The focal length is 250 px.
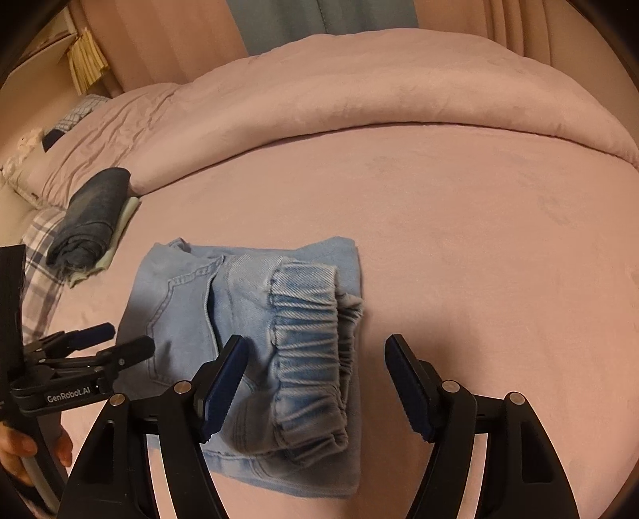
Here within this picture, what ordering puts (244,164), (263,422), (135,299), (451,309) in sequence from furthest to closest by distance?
(244,164) → (135,299) → (451,309) → (263,422)

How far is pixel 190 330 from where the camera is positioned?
0.527ft

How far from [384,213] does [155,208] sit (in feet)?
1.186

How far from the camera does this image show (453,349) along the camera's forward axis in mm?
132

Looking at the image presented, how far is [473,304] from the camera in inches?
5.59

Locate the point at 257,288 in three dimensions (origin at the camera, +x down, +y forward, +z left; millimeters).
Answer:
(11, 125, 30)

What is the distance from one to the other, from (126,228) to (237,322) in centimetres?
38.8

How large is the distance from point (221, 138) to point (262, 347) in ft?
1.082

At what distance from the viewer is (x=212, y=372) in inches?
3.21

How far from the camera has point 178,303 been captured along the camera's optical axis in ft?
0.573

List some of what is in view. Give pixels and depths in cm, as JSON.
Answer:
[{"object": "ribbed elastic waistband", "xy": [312, 339], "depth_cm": 11.5}]

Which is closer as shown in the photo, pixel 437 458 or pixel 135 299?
pixel 437 458

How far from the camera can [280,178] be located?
272 mm

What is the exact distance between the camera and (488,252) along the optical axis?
0.515ft

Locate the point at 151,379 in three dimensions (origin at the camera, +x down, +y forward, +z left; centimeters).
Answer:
(8.8, 14.6, 12.8)

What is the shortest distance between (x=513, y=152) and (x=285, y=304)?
12.28 inches

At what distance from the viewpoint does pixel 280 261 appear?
0.429 feet

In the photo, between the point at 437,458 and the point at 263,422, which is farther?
the point at 263,422
